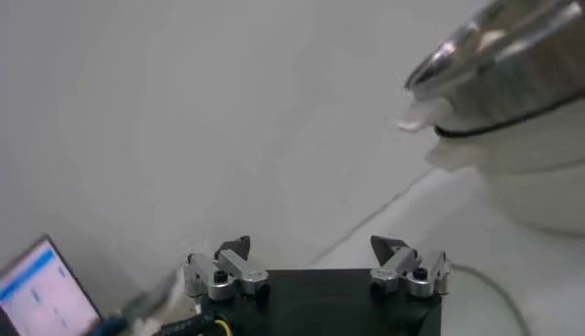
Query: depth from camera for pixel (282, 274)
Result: Looks like 17.5 centimeters.
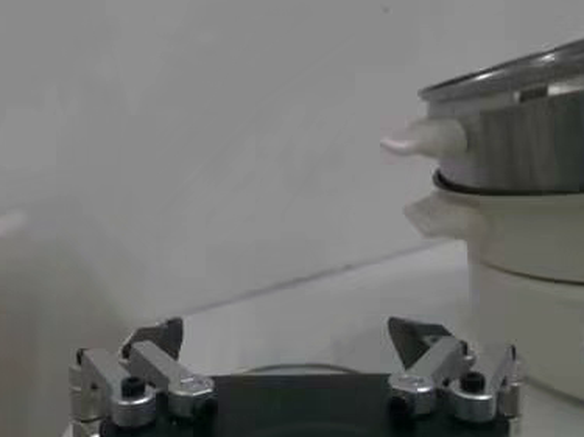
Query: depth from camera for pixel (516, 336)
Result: Looks like 36.0 centimeters.
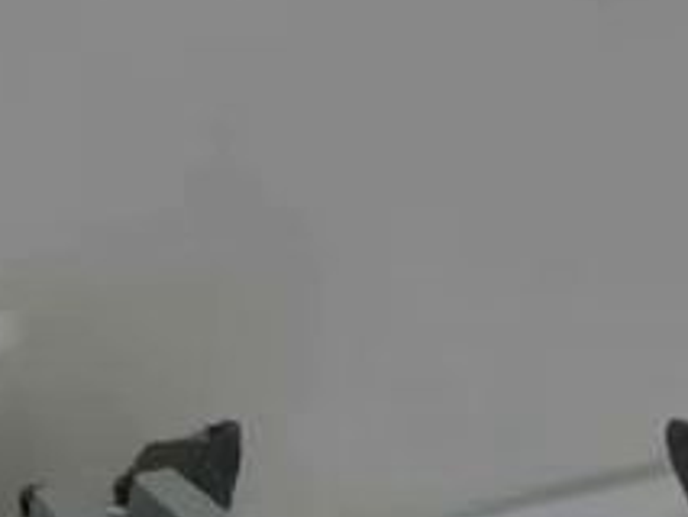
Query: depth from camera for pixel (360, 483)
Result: Looks like 72.1 centimeters.
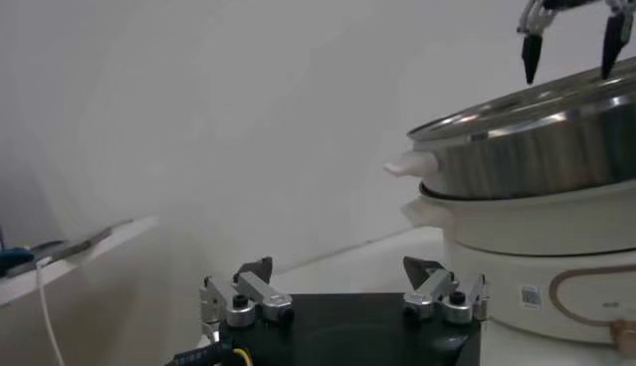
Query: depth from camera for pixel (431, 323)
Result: Looks like 14.6 centimeters.
